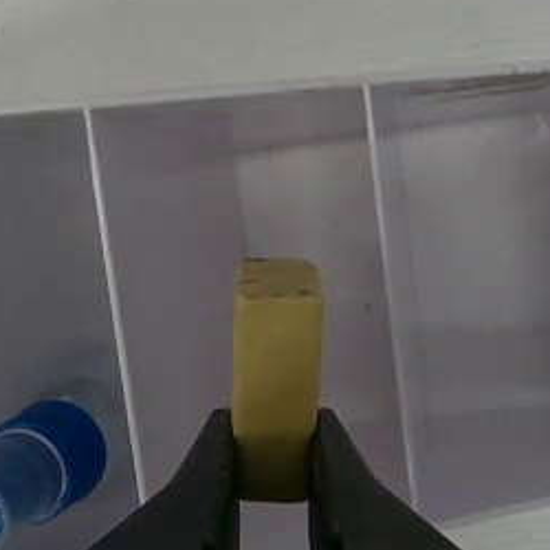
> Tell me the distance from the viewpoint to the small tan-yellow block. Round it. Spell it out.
twelve centimetres
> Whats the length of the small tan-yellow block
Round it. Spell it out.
four centimetres
